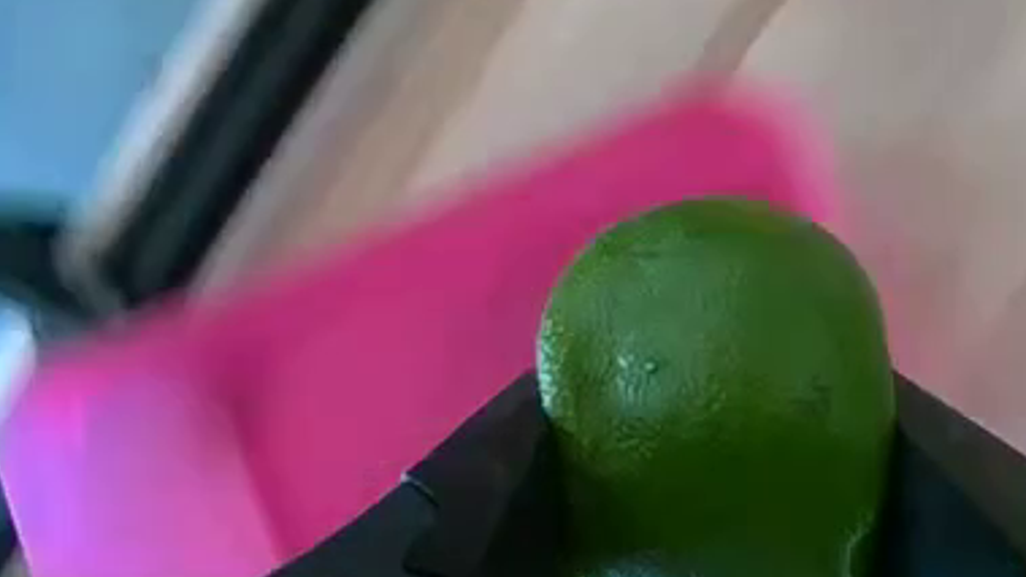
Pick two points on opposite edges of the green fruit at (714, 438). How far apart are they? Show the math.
True span ≈ 3.2 cm
Opposite edges: (559, 438), (889, 438)
Apparent span = 889 - 559 = 330 px
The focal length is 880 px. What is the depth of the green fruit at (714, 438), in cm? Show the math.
Depth = focal length × true span / apparent span = 880 × 3.2 / 330 = 8.5 cm
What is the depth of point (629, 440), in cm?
8.6
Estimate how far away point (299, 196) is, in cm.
24.9
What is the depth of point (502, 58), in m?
0.237
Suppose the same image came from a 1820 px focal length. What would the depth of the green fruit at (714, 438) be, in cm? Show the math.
Depth = focal length × true span / apparent span = 1820 × 3.2 / 330 = 17.6 cm
